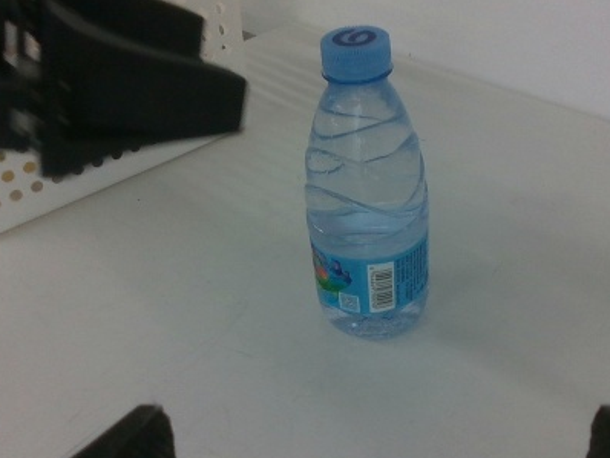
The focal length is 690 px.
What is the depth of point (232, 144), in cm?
59.2
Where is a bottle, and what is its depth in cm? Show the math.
Location: (364, 161)
Endpoints: (306, 186), (424, 178)
Apparent size = √((424 − 306)² + (186 − 178)²) = 118 px
True size ≈ 5.7 cm
Distance = focal length × true size ÷ apparent size = 690 × 5.7 ÷ 118 = 33.3 cm
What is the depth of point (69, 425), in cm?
36.7
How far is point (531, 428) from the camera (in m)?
0.348
